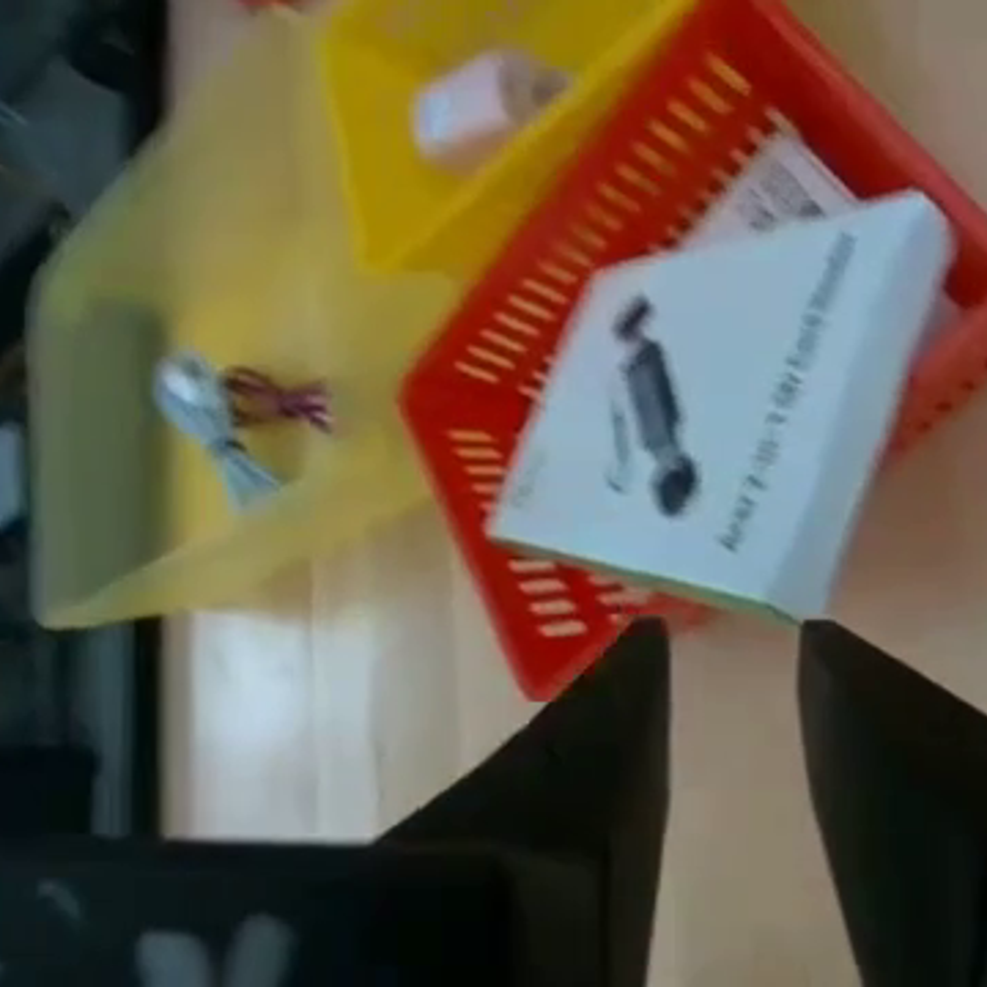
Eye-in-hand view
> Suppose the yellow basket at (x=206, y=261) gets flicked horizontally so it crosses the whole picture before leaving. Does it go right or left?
Right.
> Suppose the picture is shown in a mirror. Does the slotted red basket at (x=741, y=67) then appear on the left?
Yes.
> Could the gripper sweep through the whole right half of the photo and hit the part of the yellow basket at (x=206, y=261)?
No.
